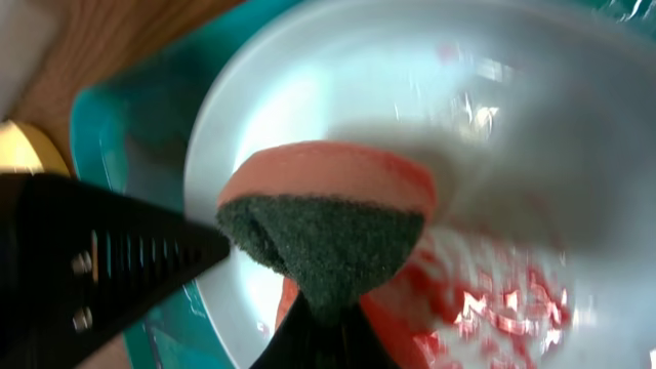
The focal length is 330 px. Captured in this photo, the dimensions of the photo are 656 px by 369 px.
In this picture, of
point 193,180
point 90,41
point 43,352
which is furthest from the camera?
point 90,41

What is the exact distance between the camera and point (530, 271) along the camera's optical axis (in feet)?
0.338

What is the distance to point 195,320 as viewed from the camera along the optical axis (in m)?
0.229

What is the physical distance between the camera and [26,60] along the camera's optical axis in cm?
30.1

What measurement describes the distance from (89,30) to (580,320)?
1.029 feet

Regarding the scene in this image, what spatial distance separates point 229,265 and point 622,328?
0.155 metres

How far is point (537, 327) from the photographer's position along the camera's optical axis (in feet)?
0.342

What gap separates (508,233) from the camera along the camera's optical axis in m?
0.104

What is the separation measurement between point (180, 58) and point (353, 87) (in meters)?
0.114

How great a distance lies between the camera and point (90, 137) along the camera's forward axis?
0.851ft

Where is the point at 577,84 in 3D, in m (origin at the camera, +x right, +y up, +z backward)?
(0.069, 0.027, -0.090)

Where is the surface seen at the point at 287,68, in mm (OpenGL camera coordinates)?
(-14, 44, -126)

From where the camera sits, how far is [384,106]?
0.386 feet

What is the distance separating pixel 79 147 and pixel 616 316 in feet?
1.097

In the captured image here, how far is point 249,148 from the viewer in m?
0.140

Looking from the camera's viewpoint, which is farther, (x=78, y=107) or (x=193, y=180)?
(x=78, y=107)

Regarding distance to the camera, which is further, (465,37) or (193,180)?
(193,180)

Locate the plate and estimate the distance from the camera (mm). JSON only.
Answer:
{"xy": [513, 113], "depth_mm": 99}
